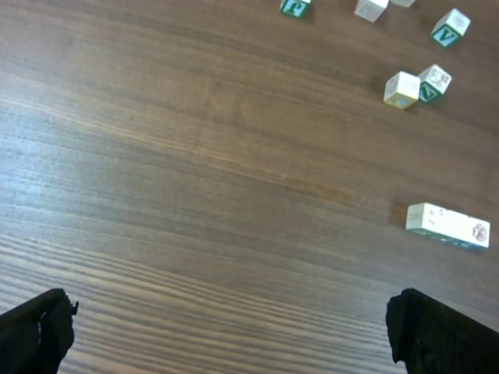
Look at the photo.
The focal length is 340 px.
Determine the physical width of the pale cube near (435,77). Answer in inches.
1.4

